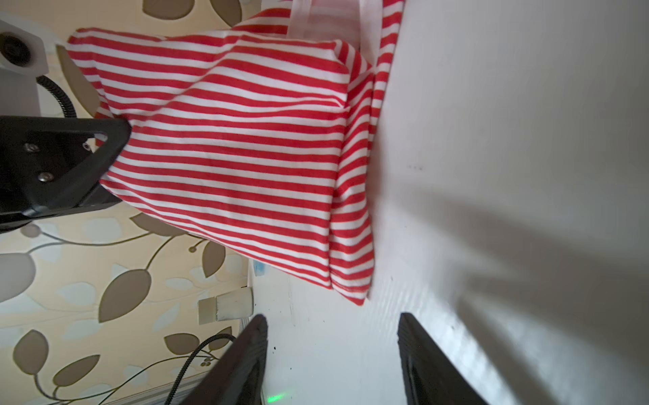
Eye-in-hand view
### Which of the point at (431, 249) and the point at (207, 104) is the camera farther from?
the point at (207, 104)

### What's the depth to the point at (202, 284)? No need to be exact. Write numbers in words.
sixty-five centimetres

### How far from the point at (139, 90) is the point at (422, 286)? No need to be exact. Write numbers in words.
twenty-four centimetres

